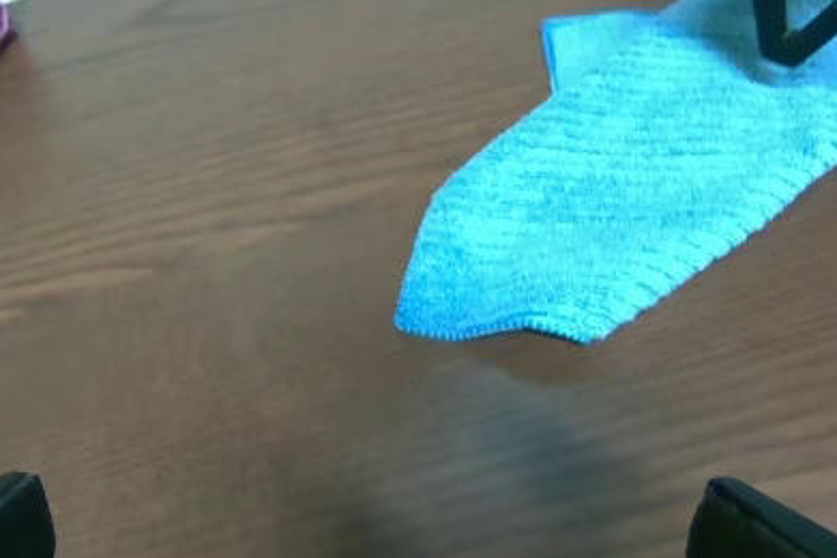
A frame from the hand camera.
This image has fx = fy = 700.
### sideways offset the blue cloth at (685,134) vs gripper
The left/right displacement of the blue cloth relative to the tool tip is 14.2 cm right.

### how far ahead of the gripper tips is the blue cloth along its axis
Depth-wise, along the approach, the blue cloth lies in front of the fingers by 22.9 cm.

